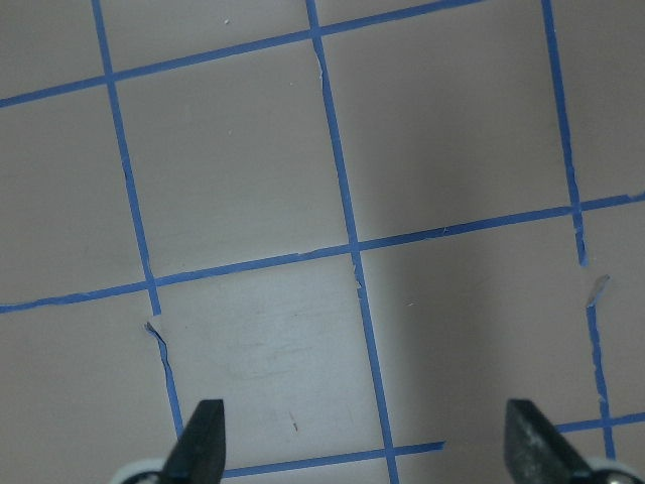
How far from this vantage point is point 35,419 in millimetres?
567

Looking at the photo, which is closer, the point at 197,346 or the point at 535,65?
the point at 535,65

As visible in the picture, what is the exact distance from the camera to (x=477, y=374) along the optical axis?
523 mm

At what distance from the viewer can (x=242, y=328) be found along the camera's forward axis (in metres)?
0.539

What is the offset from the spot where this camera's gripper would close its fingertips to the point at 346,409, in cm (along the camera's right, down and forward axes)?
(1.2, 13.3, 37.7)

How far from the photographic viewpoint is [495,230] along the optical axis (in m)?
0.509

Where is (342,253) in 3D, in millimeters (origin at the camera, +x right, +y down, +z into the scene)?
(19, 11, 523)

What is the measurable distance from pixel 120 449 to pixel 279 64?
0.489 metres

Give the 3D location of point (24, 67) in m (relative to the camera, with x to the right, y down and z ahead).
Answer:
(-0.345, -0.203, 0.534)

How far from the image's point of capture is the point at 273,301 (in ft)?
1.750

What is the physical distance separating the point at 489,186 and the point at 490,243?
62 mm

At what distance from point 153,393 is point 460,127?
18.27 inches

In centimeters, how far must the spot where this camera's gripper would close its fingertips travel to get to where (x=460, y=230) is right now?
38.3

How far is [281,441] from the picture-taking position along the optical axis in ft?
1.792

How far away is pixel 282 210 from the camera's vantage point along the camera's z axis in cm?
52.4

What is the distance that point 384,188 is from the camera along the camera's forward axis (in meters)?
0.514

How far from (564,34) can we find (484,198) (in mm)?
187

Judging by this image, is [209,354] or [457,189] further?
[209,354]

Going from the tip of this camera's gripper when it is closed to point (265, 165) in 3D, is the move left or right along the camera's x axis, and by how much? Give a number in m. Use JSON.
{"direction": "left", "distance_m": 0.079}

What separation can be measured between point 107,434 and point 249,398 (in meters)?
0.181

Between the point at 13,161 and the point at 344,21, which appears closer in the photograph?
the point at 344,21

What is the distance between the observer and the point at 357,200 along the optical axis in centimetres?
51.7

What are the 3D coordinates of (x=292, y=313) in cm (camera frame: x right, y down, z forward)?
(-3.7, 7.9, 53.3)

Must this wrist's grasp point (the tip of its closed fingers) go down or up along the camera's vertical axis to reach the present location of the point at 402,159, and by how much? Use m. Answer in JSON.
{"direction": "up", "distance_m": 0.149}

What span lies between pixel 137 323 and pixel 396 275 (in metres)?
0.306
